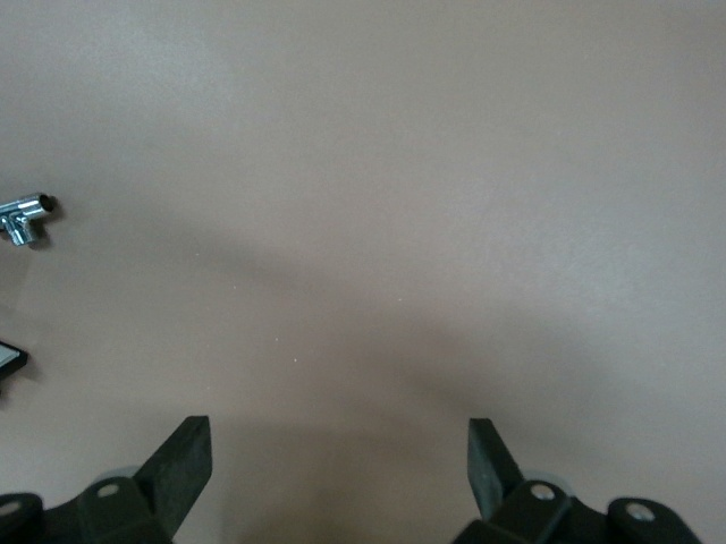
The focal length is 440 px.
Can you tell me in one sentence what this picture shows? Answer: Two dark gripper fingers reach in from the bottom over a mostly bare, pale surface, with a shiny tube-like fitting and part of a dark-edged object at the left edge.
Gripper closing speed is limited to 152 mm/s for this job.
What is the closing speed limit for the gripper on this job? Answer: 152 mm/s
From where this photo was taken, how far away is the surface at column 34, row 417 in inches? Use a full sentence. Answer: The z-distance from the camera to the surface at column 34, row 417 is 15.9 in.
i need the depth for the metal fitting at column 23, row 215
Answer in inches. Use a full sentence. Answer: The estimated depth of the metal fitting at column 23, row 215 from the camera is 14.0 in.
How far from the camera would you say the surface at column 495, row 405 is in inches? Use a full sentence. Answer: Seen from the camera, the surface at column 495, row 405 lies at a depth of 16.3 in.
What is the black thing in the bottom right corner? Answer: It's one of the gripper's fingers.
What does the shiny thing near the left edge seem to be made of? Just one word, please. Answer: Metal
